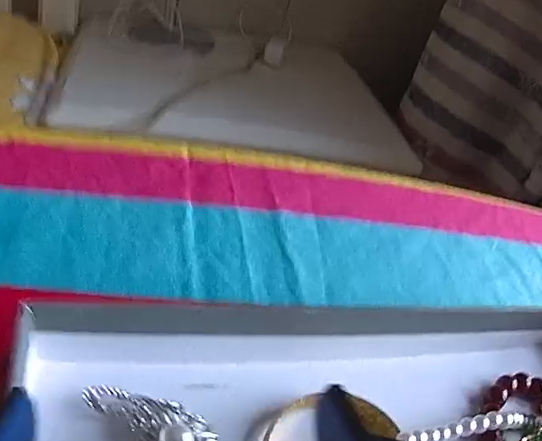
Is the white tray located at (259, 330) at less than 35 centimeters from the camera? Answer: Yes.
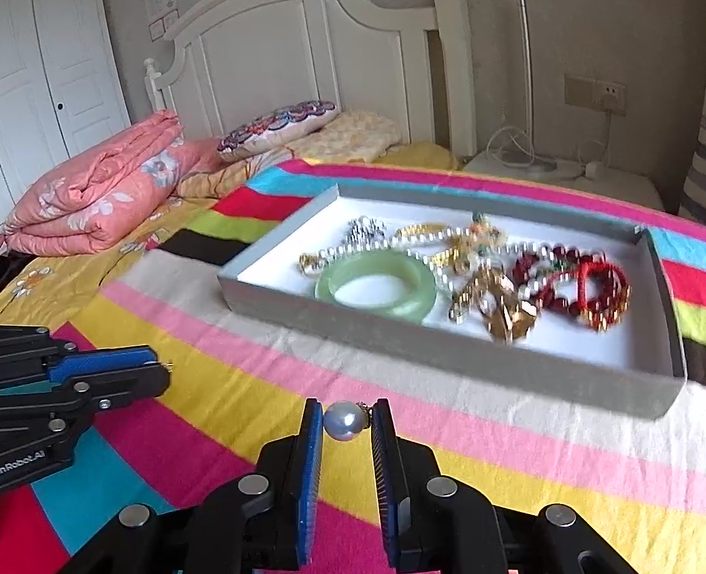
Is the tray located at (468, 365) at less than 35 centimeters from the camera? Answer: Yes.
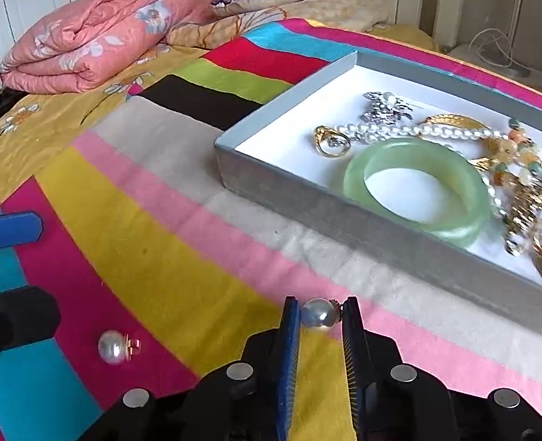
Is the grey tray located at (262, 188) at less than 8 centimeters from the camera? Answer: No.
